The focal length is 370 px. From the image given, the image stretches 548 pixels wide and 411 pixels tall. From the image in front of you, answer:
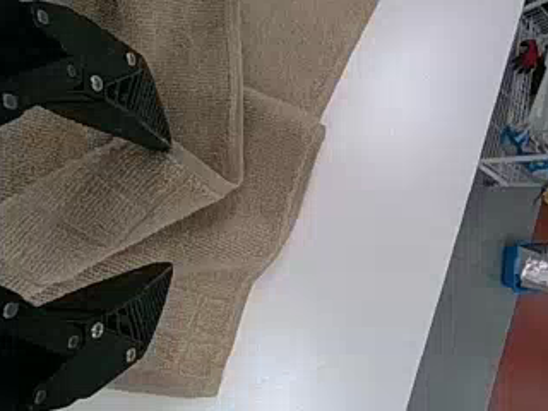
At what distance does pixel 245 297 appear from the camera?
26.9 centimetres

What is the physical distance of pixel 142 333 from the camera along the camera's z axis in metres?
0.164

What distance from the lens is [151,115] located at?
17.4 centimetres

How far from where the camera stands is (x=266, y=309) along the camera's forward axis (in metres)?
0.281

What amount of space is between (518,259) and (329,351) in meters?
1.699

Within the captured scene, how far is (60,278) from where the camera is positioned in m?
0.215

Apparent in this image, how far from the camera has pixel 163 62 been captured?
0.229 meters

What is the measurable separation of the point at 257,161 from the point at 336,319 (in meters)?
0.152

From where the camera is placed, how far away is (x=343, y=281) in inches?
12.21

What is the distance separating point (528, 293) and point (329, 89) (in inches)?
79.86

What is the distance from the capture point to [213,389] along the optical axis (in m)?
0.260

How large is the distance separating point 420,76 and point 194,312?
0.286m

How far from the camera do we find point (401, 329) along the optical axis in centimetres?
34.1

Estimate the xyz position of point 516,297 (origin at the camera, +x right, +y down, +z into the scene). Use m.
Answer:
(1.205, 0.457, 1.745)

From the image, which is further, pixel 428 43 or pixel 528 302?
pixel 528 302

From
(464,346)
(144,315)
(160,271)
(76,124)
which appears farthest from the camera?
(464,346)

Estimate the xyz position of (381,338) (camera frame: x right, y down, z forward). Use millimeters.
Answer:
(97, 121, 330)

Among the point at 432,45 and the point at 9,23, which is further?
the point at 432,45

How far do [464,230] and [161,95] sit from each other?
5.307 ft

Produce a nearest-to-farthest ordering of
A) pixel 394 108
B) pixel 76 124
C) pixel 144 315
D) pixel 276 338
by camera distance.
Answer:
pixel 144 315 < pixel 76 124 < pixel 276 338 < pixel 394 108

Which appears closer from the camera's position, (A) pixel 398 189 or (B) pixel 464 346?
(A) pixel 398 189

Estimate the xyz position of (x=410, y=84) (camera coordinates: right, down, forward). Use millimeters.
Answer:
(126, -112, 334)

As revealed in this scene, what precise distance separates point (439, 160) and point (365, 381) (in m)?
0.219
